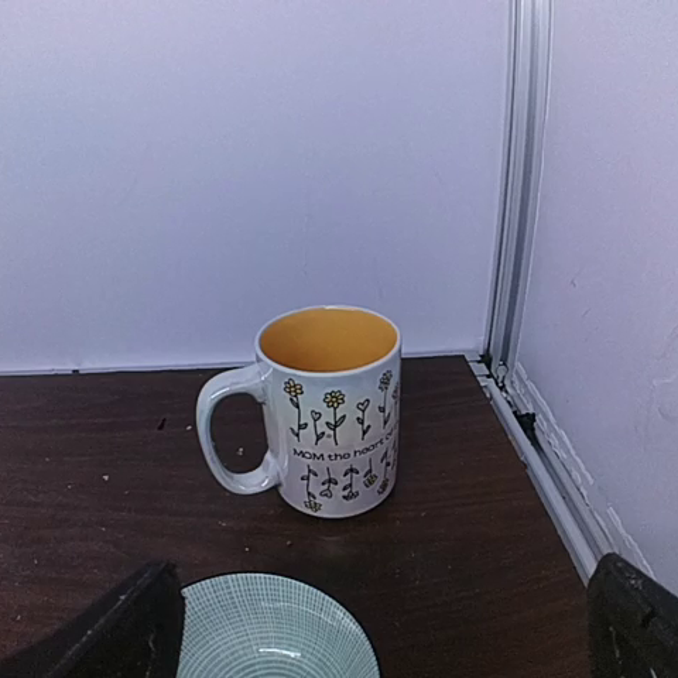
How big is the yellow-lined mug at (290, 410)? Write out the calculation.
Real span: about 11.8 cm
Endpoints: (196, 409), (398, 413)
Span in the image = sqrt((398 - 196)^2 + (413 - 409)^2) = 202 px
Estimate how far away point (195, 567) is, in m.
0.26
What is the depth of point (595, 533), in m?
0.30
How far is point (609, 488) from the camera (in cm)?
32.9
